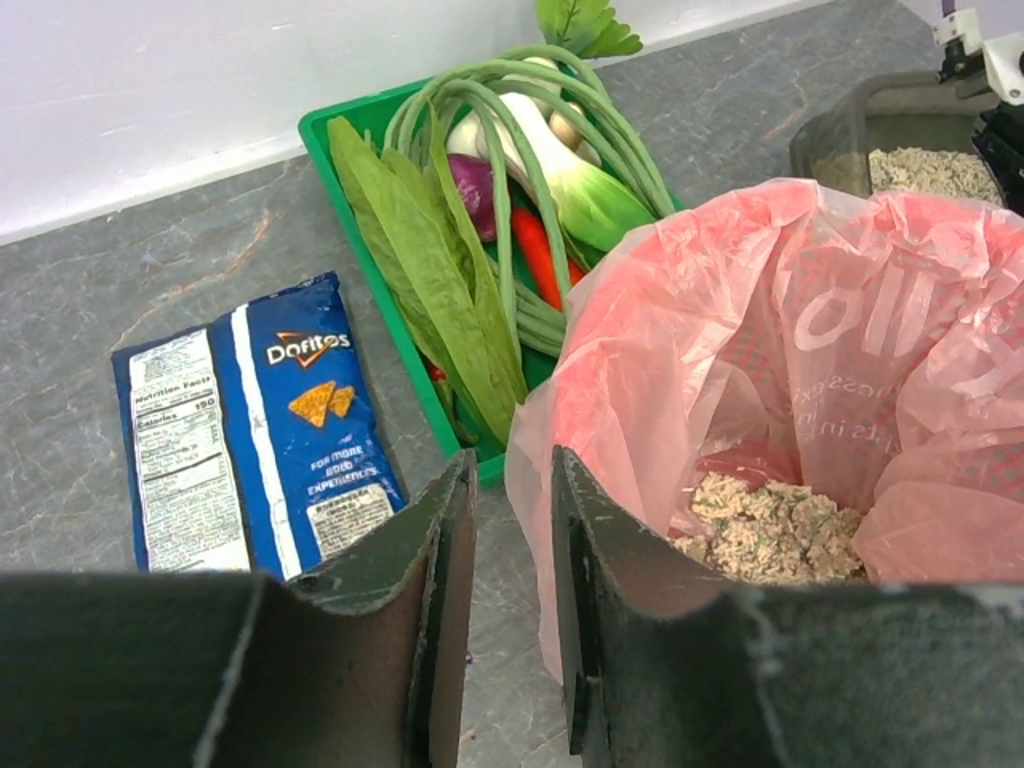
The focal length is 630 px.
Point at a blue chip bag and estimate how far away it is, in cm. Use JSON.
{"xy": [248, 424], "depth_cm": 42.8}
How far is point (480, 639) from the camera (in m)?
0.392
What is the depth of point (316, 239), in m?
0.548
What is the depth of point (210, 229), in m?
0.554
